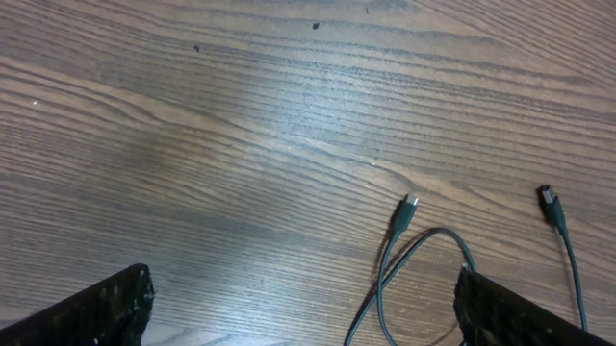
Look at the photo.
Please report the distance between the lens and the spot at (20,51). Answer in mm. 191 mm
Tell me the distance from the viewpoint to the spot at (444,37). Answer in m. 0.242 m
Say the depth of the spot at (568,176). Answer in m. 0.286 m
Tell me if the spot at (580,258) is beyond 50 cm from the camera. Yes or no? no
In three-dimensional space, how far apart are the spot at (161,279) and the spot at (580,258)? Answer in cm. 38.2 cm
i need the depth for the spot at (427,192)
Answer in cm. 26.0 cm
